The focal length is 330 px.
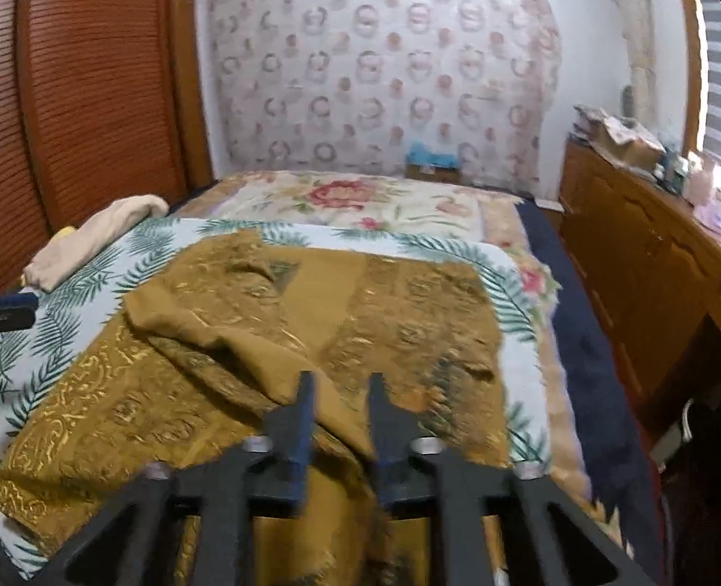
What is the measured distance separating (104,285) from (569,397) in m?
0.74

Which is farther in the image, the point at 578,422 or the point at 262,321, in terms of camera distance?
the point at 578,422

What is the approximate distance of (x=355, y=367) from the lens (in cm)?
23.0

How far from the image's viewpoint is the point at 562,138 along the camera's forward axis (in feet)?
5.54

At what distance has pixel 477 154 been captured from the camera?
6.176 ft

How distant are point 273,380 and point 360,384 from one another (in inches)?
2.54

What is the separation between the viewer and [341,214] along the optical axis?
1.13m

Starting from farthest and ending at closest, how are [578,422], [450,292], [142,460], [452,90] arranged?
[452,90], [578,422], [450,292], [142,460]

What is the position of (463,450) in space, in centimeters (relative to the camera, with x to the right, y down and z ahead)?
(6.0, 8.9, 16.9)

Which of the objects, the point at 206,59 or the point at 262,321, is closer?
the point at 262,321

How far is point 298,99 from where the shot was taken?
6.200 ft

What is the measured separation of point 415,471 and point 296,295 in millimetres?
245

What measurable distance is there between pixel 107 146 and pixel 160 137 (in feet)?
0.98

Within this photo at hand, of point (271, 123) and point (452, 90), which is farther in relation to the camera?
point (271, 123)

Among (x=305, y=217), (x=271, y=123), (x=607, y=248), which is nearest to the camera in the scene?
(x=305, y=217)

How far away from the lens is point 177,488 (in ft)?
0.19

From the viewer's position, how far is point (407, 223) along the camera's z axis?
1.08 meters

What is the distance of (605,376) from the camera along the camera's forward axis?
20.57 inches

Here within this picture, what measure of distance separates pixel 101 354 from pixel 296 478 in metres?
0.23

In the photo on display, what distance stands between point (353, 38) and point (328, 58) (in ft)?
0.68

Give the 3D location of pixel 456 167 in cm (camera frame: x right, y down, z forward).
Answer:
(57.0, -73.4, 180.5)

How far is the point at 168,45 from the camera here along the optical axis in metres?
0.95

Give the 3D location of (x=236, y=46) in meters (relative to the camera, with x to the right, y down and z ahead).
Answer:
(-0.813, -1.688, 1.684)
